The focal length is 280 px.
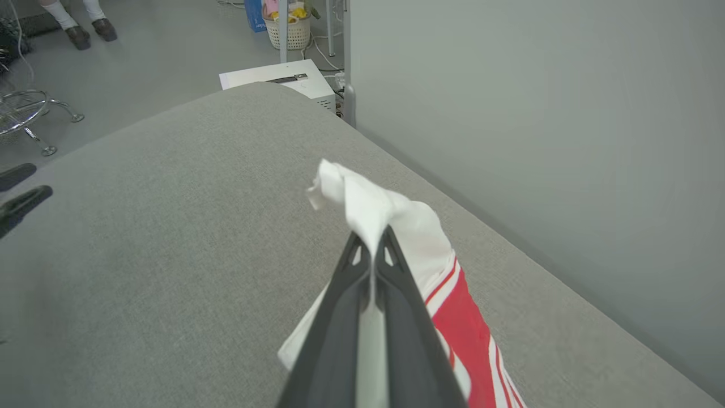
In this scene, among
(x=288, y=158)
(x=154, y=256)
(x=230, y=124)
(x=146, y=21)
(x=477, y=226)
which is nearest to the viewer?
(x=154, y=256)

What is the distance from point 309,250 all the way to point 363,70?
54.1 cm

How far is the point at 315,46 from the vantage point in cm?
144.8

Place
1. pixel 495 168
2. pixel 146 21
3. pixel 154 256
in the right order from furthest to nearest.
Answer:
1. pixel 146 21
2. pixel 495 168
3. pixel 154 256

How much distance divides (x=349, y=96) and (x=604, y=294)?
0.725 m

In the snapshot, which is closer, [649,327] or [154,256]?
[154,256]

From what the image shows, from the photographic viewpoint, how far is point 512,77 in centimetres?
41.2

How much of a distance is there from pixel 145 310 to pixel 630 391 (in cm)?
48.0

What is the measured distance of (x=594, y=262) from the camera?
449 mm

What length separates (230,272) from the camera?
29.6 centimetres

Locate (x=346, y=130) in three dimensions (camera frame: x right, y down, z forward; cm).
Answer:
(-2.6, -12.3, 47.7)

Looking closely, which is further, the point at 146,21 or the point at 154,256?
the point at 146,21

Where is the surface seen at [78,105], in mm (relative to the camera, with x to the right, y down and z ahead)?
(-1205, -412, 1126)

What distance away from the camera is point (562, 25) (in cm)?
33.2

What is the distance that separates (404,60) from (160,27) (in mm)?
1856

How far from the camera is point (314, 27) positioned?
5.156 ft

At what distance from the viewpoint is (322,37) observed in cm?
150.5

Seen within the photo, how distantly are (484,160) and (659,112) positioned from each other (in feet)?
0.836

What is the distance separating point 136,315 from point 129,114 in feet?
3.884

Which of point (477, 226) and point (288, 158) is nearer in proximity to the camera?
point (477, 226)

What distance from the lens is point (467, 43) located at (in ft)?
1.446

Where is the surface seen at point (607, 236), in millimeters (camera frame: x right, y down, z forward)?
(376, 53, 413)

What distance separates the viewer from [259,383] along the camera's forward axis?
9.30 inches
